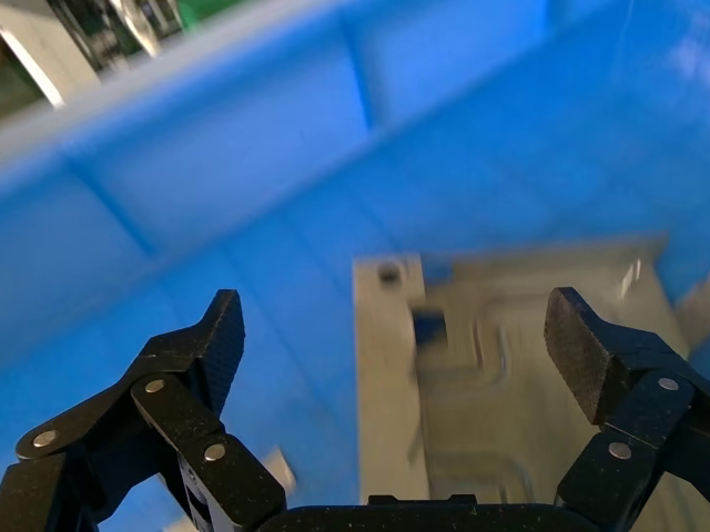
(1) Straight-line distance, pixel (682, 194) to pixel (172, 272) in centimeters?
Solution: 29.1 cm
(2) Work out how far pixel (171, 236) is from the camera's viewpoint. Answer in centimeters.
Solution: 27.9 cm
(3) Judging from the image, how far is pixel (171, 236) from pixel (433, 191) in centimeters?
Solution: 15.6 cm
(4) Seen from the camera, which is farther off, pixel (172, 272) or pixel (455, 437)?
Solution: pixel (172, 272)
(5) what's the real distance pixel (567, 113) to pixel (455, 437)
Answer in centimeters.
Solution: 22.7 cm
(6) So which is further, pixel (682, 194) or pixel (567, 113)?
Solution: pixel (567, 113)
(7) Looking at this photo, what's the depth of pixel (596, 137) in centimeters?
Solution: 29.5 cm
